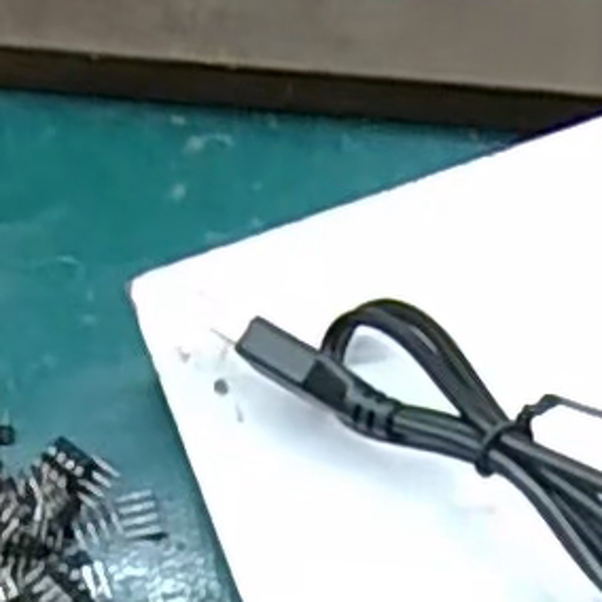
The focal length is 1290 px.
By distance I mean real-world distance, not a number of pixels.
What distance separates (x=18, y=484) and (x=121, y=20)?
0.103 meters

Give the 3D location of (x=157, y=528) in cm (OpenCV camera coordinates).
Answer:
(-2.8, 4.5, 24.9)

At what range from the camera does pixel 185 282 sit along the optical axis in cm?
23.5

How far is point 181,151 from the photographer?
0.946 feet

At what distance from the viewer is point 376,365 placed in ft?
0.743

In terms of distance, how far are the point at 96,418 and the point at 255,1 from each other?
96mm

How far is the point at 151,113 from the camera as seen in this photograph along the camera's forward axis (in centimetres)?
29.2

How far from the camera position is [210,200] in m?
0.283

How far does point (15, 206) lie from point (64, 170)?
13 millimetres

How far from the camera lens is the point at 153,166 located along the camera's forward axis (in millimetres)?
286

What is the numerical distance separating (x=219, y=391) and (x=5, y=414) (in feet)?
0.185

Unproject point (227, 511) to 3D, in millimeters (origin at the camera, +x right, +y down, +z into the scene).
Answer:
(-12, 36, 216)

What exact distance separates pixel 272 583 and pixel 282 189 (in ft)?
0.335

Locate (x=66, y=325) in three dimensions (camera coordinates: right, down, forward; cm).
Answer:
(-4.9, 0.5, 26.9)

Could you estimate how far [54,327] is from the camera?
0.269 m

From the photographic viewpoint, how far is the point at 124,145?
28.9cm

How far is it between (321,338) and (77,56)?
99mm

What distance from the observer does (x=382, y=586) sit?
0.697 feet
